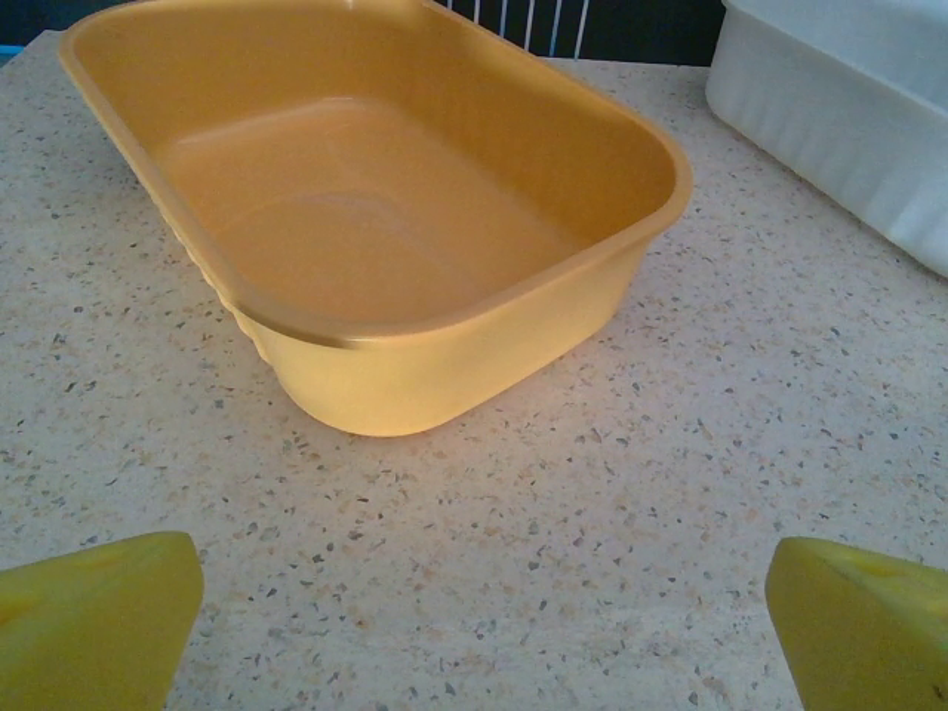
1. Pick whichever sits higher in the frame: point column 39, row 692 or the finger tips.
In the frame, the finger tips appear higher than point column 39, row 692.
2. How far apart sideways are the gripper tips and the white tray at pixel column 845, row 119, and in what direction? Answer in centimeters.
Probably 17.7 cm right.
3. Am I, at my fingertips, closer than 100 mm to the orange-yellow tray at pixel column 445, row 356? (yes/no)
yes
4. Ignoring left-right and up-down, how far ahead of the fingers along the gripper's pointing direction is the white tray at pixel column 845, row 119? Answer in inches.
9.4 in along the approach axis.
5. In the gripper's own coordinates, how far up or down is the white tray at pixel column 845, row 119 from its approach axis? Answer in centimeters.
It's 4.9 cm up in the gripper's frame.
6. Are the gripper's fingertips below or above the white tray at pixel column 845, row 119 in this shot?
The gripper's fingertips appear below the white tray at pixel column 845, row 119 in the shot.
